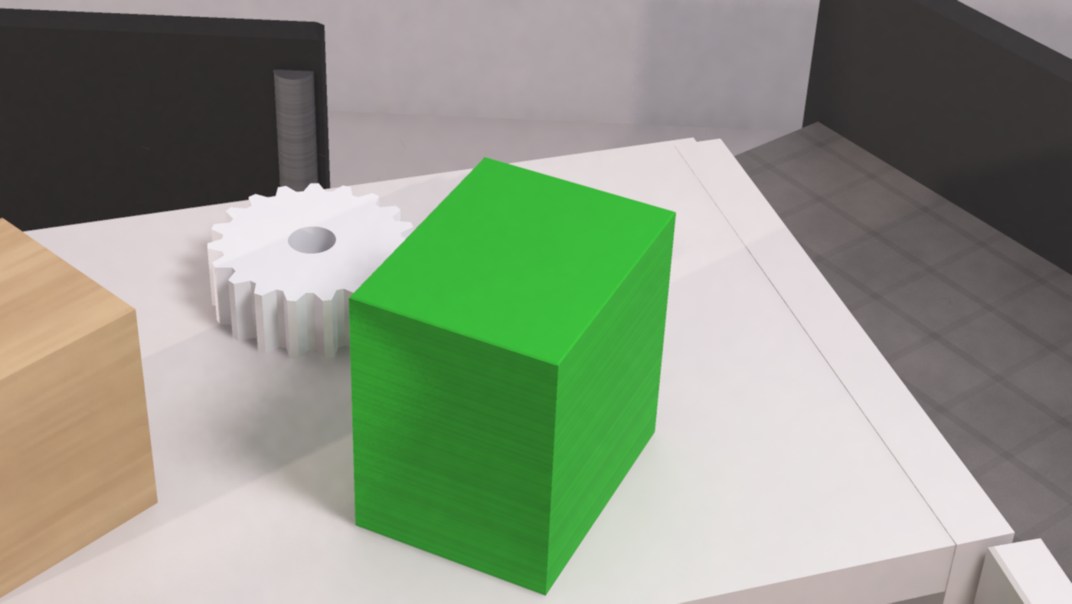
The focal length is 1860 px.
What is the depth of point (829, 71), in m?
1.09
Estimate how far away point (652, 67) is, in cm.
279.5
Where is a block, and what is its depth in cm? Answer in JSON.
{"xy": [508, 369], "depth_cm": 39.2}
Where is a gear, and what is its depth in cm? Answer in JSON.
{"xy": [299, 265], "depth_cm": 49.3}
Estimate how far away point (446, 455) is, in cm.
41.4
